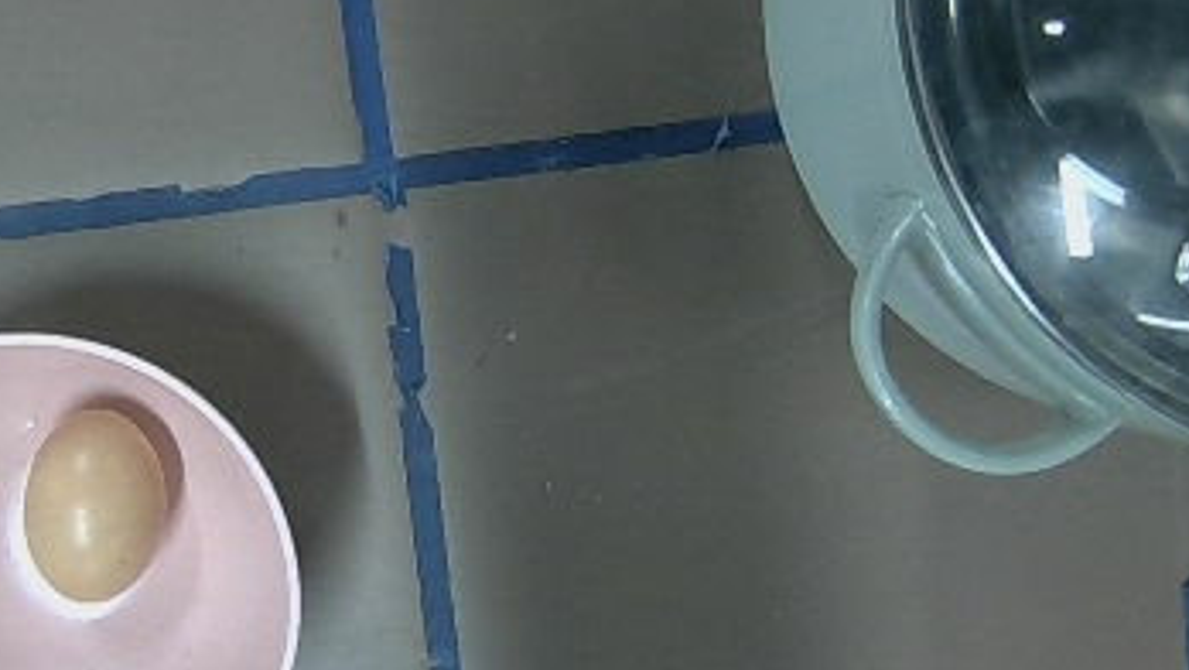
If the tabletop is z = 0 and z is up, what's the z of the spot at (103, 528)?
0.039 m.
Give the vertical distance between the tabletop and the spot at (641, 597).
0.000 m.
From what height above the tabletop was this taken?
0.486 m.
